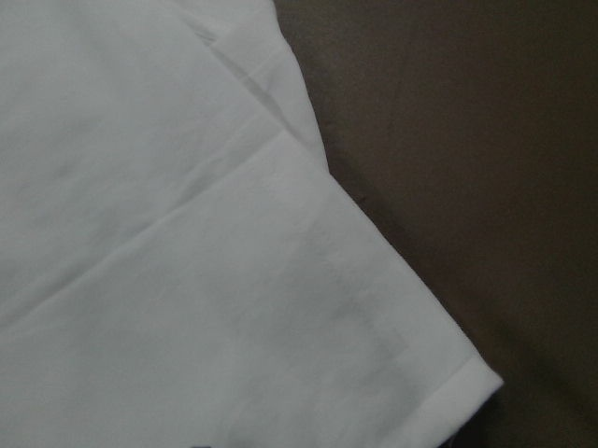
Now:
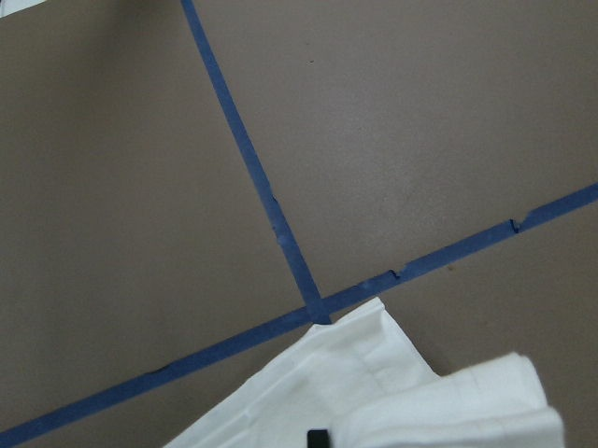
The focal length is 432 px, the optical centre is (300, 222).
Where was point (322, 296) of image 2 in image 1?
out of view
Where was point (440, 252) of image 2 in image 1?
out of view
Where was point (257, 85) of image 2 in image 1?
out of view
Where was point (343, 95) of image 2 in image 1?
out of view
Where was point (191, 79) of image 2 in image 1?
out of view
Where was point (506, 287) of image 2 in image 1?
out of view
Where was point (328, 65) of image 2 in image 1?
out of view
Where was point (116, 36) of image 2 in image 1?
out of view
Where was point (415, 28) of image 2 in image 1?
out of view
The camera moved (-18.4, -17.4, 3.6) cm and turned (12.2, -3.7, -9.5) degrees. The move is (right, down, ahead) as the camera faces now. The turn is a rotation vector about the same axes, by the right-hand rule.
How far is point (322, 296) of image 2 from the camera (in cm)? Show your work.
In image 1: out of view, so can't triangulate
Estimated depth ≈ 24.7 cm
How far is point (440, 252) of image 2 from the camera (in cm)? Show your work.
In image 1: out of view, so can't triangulate
Estimated depth ≈ 24.9 cm
